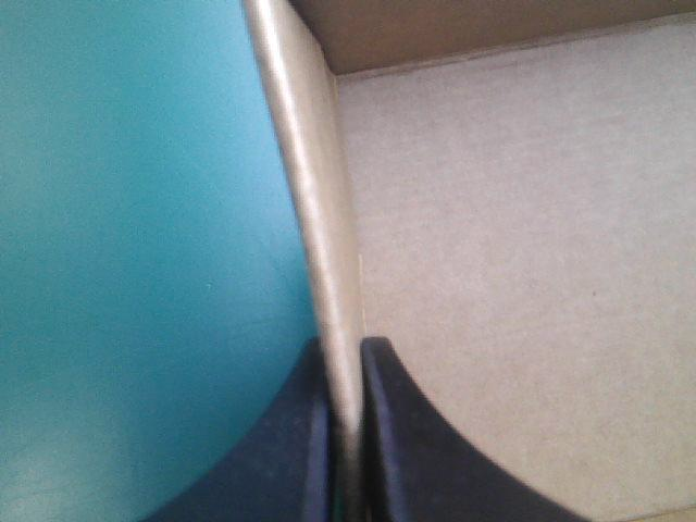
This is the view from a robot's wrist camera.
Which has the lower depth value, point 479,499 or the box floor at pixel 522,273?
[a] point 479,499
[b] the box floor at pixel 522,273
a
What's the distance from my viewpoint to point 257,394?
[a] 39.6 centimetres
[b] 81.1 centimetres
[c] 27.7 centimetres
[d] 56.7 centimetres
c
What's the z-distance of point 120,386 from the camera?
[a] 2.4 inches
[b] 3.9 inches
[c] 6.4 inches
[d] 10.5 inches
d
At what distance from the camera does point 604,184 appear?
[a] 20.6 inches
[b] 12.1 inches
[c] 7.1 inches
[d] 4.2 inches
c
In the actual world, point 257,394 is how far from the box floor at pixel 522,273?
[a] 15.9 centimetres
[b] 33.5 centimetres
a
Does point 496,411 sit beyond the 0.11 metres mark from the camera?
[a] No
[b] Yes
b
